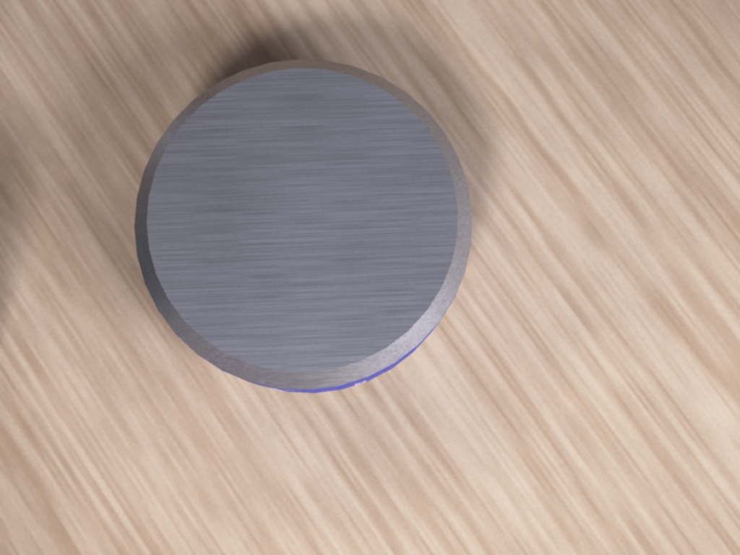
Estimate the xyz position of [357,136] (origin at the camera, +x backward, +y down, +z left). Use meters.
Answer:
(-0.229, -0.035, 0.003)

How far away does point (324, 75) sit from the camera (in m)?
0.231

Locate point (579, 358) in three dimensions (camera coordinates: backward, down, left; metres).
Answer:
(-0.256, 0.023, -0.059)

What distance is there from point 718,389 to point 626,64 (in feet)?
0.320

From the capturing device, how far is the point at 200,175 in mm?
227

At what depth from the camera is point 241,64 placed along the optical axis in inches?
10.56

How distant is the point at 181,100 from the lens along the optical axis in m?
0.266

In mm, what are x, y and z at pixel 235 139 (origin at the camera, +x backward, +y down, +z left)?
(-228, -35, 34)

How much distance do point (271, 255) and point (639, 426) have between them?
0.372 ft

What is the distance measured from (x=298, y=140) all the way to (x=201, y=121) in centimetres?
2.5

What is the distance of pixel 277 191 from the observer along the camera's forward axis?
22.6 centimetres

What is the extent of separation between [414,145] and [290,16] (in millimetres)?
70

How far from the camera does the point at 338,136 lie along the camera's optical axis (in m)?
0.229

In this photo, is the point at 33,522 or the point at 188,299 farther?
the point at 33,522

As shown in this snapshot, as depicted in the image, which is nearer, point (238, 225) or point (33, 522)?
point (238, 225)

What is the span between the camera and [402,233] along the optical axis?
0.738 ft

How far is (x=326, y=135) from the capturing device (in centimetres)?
22.9

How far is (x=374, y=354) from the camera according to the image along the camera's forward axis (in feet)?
0.724

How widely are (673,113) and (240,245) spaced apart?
13.4 centimetres

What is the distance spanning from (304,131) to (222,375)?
0.073m

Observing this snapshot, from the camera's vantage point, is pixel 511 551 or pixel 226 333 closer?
pixel 226 333
